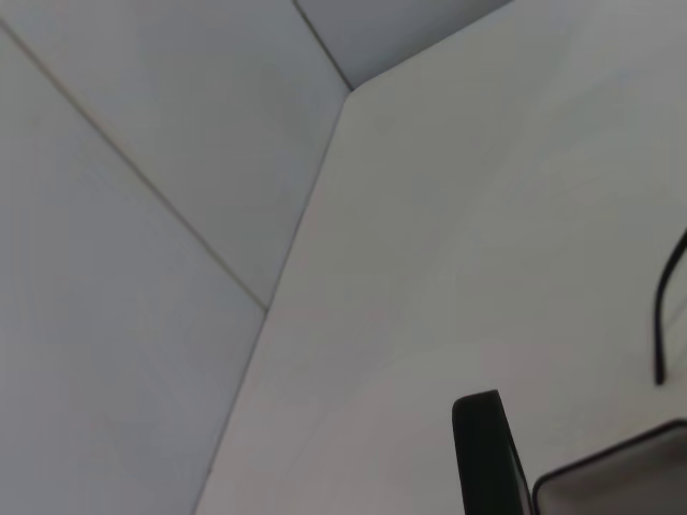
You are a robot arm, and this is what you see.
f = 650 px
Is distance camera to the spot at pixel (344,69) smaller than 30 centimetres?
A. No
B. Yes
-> A.
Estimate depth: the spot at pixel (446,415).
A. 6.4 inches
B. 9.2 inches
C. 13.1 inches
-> C.
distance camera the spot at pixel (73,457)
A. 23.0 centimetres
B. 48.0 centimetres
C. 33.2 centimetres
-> C.
